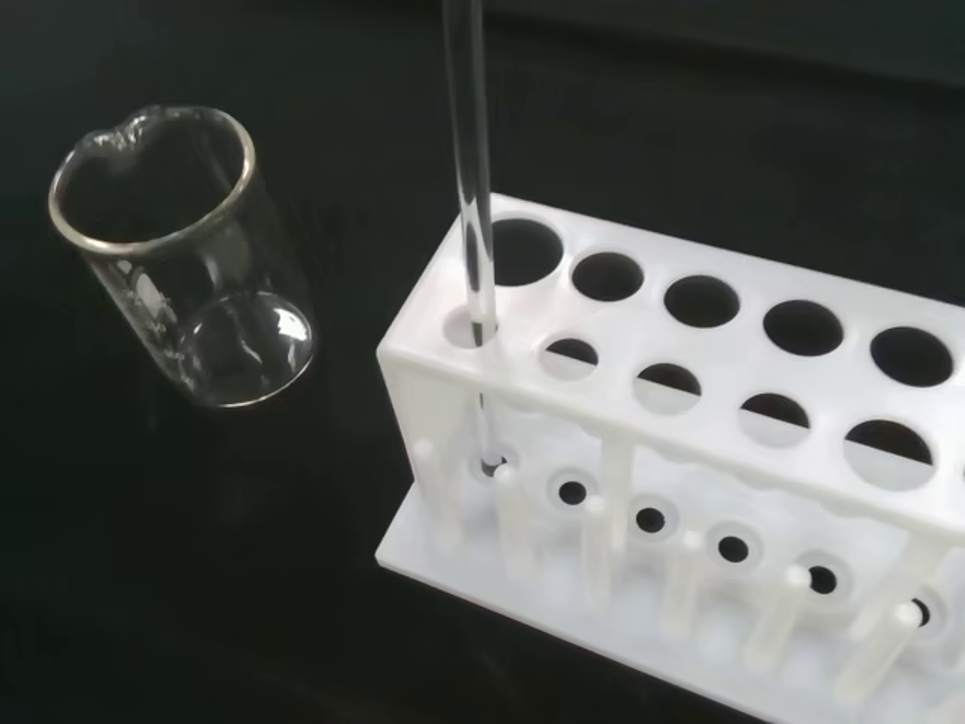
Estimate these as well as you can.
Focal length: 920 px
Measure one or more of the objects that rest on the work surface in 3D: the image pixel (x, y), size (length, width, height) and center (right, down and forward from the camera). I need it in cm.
clear glass beaker: [171, 208]; [6.9, 6.4, 9.7]; [-10.5, -3.5, 34.3] cm

